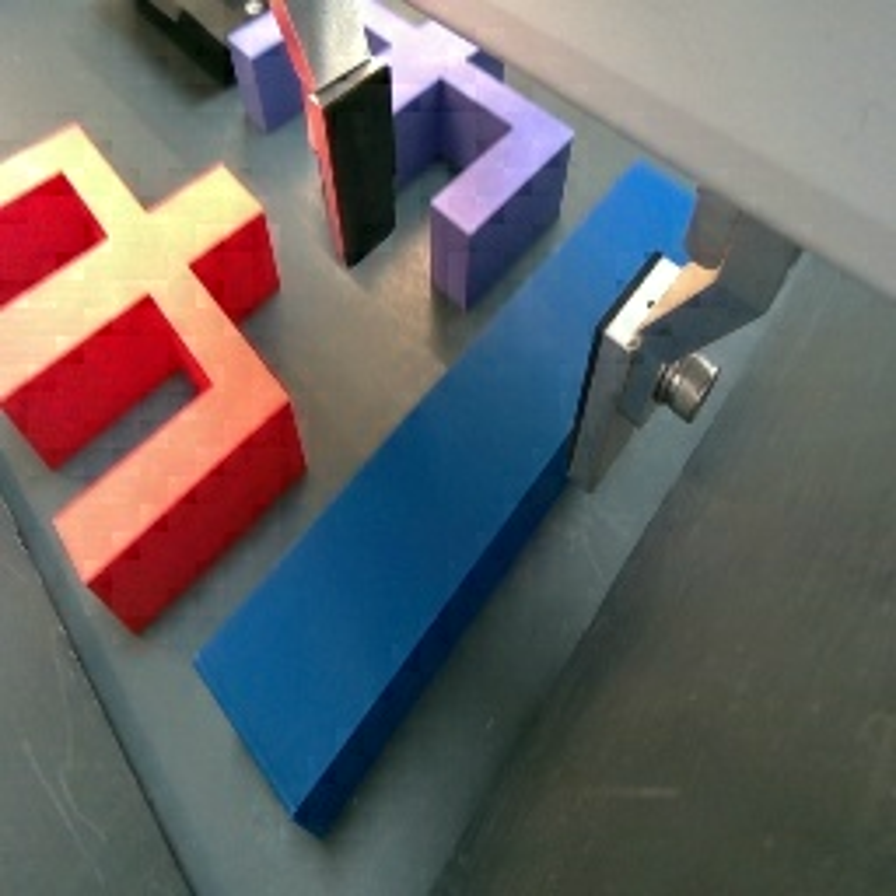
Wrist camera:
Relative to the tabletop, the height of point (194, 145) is 0.0 in.
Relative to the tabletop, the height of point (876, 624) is 2.4 in.
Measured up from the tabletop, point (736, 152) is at 5.1 in.
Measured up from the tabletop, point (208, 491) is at 1.0 in.
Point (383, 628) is 1.4 in above the tabletop.
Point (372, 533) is 1.4 in above the tabletop.
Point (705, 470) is 0.7 in above the tabletop.
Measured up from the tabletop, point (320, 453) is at 0.0 in.
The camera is 6.4 in above the tabletop.
